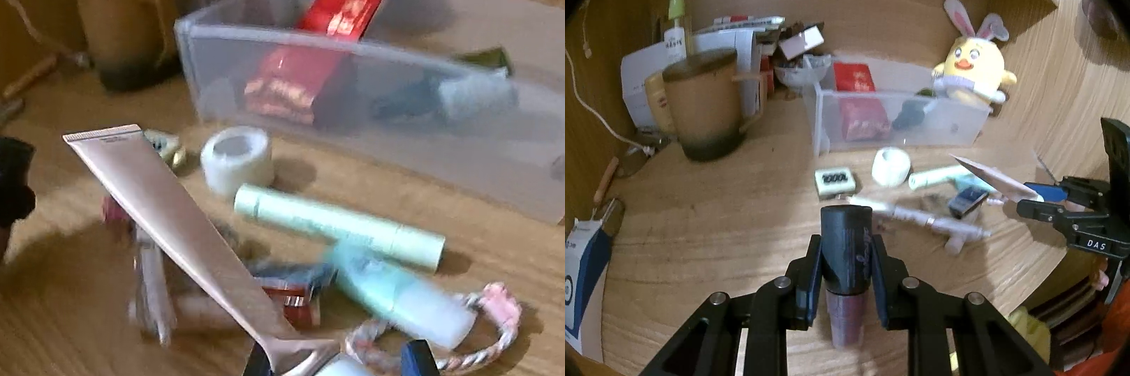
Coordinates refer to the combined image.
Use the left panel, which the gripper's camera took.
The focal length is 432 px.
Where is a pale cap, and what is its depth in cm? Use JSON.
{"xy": [450, 95], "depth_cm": 19.2}
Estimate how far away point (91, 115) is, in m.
0.324
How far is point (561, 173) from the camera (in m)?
0.190
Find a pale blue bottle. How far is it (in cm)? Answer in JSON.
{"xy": [401, 297], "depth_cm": 16.5}
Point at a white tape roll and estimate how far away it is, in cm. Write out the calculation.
Location: (237, 158)
Edges: (202, 173), (271, 148)
Span in pixels = √((271 − 202)² + (173 − 148)²) = 73 px
Real span ≈ 4.1 cm
Depth = focal length × real span ÷ span in pixels = 432 × 4.1 ÷ 73 = 24.3 cm
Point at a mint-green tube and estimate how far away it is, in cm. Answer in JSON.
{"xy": [339, 227], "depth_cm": 19.9}
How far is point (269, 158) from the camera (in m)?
0.235
